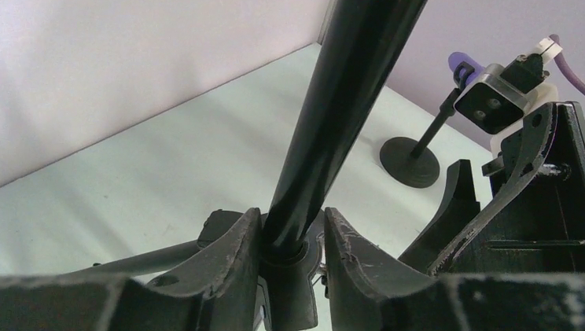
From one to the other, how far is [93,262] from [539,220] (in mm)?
410

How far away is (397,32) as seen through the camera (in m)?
0.076

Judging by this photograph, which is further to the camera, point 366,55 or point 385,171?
point 385,171

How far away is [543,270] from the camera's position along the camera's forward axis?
0.535 ft

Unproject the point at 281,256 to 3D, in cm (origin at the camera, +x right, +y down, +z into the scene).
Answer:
(-0.5, 3.8, 14.0)

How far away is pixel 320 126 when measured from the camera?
0.095m

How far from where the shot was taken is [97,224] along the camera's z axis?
0.402 metres

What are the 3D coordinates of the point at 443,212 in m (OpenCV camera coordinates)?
(0.113, 0.035, 0.249)

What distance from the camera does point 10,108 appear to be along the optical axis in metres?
0.367

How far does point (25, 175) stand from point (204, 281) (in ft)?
1.555

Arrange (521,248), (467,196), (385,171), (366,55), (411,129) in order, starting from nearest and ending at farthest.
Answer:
(366,55) < (521,248) < (467,196) < (385,171) < (411,129)

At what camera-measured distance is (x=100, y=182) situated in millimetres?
439

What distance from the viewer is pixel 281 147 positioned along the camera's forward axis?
562 mm

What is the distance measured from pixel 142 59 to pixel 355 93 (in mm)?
452

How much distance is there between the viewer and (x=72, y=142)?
45.2cm

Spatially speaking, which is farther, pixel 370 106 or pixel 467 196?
pixel 467 196

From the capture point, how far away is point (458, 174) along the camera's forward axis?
26.1 centimetres

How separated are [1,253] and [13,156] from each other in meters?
0.114

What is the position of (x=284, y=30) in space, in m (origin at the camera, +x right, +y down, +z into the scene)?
(-0.016, -0.272, 0.685)

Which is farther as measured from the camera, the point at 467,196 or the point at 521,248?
the point at 467,196

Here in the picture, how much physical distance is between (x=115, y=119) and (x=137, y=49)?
0.107m

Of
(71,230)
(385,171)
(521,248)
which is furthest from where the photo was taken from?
(385,171)

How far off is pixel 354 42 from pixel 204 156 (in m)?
0.455
